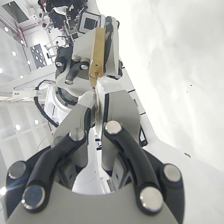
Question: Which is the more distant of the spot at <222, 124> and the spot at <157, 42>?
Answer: The spot at <157, 42>.

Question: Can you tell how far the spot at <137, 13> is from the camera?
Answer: About 343 mm.

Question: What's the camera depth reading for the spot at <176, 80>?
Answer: About 324 mm.

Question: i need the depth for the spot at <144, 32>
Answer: About 355 mm.

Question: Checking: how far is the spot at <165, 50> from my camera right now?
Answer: About 310 mm.

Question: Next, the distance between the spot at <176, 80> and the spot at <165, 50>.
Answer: About 62 mm.

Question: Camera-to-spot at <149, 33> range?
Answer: About 335 mm.

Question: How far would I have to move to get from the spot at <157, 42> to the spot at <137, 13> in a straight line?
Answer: About 88 mm.

